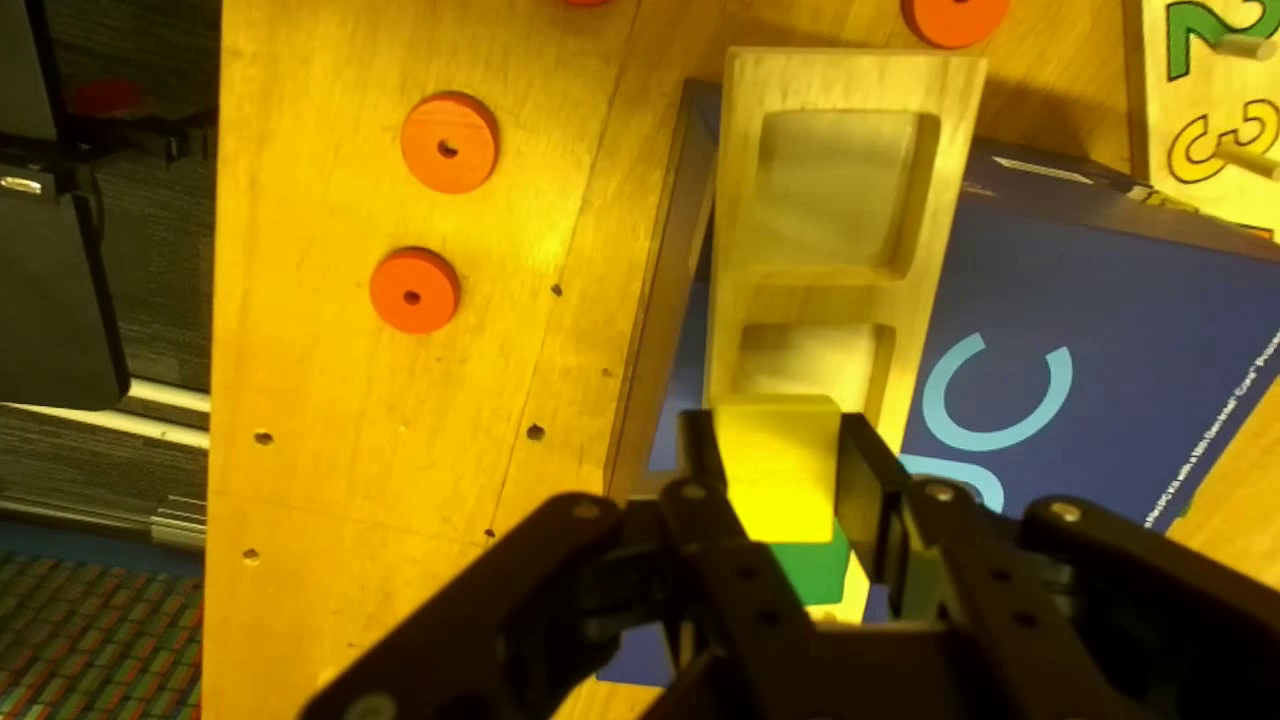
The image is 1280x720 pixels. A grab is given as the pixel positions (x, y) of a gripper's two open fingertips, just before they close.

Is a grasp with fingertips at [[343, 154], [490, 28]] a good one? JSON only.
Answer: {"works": false, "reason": "slips"}

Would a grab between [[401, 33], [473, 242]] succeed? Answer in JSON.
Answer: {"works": true}

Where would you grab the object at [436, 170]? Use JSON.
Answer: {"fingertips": [[389, 85], [511, 194]]}

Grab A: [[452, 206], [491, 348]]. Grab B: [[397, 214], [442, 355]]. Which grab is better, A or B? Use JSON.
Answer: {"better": "B", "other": "slips"}

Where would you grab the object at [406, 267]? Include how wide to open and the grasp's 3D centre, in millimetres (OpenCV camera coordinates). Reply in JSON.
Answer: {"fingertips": [[353, 252], [476, 323]], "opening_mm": 59, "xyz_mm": [-99, -33, 321]}

